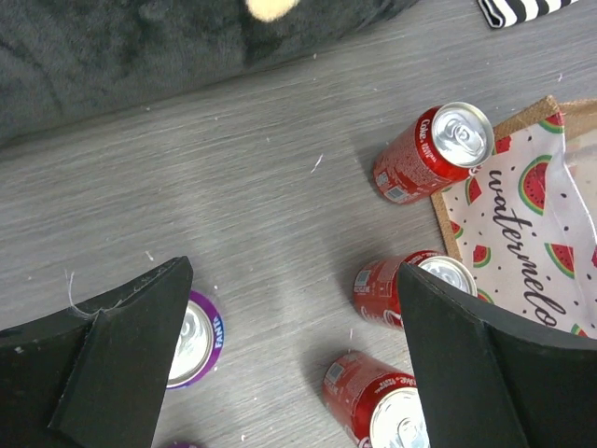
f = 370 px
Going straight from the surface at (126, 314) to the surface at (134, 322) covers 6 mm.
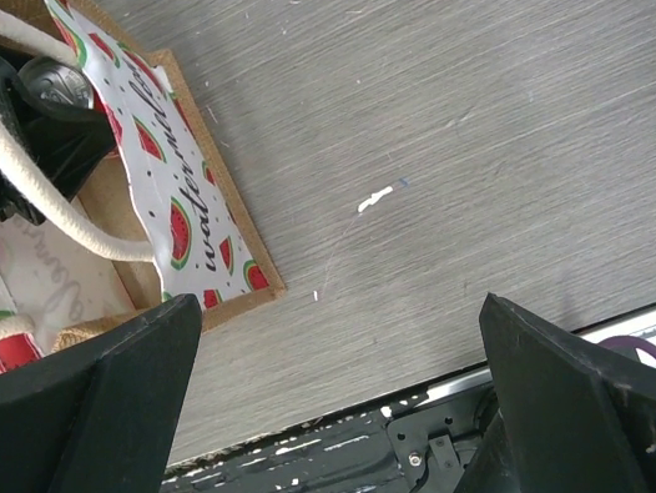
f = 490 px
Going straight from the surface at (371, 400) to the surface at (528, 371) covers 309 mm.
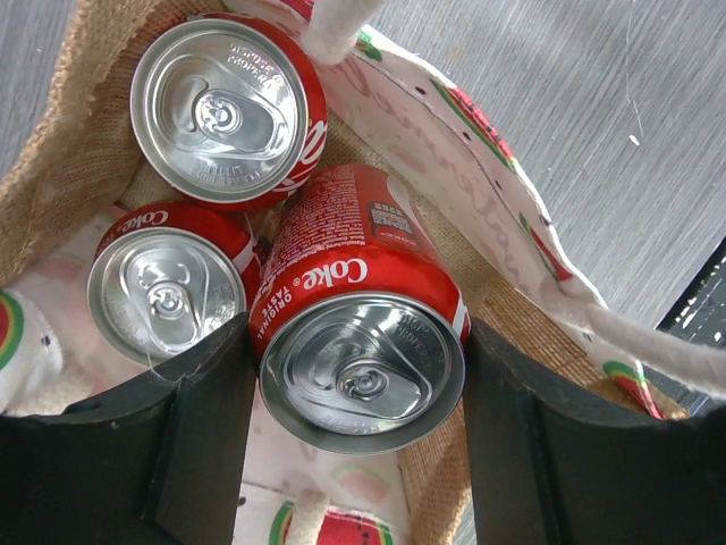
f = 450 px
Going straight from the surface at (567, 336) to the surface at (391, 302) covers 111 mm.
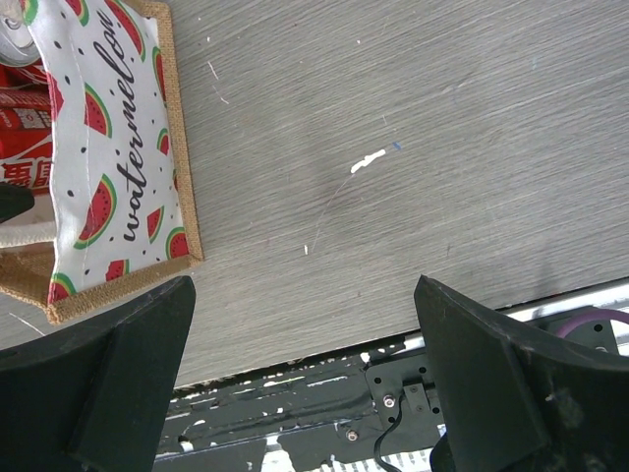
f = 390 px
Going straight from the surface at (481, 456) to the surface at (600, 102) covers 291 mm.
